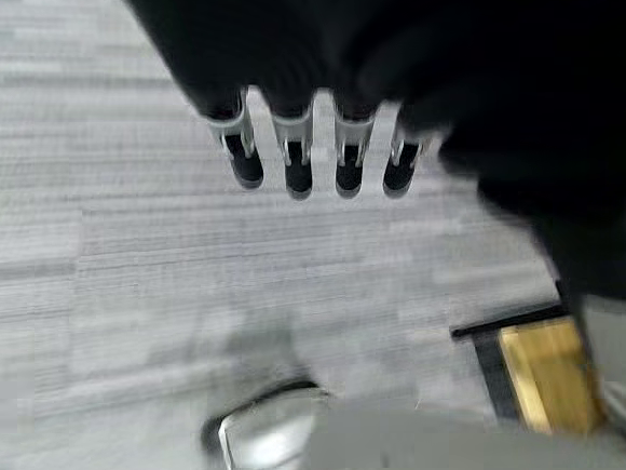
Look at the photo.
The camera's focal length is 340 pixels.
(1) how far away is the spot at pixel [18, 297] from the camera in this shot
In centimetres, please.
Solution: 52.5cm.
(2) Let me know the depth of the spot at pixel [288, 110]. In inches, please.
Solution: 4.7in.
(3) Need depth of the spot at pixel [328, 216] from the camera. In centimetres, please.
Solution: 68.7cm.
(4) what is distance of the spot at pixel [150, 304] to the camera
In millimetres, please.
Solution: 554mm.
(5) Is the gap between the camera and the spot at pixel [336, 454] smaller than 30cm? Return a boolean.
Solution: True
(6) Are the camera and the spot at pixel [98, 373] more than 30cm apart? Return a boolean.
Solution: True
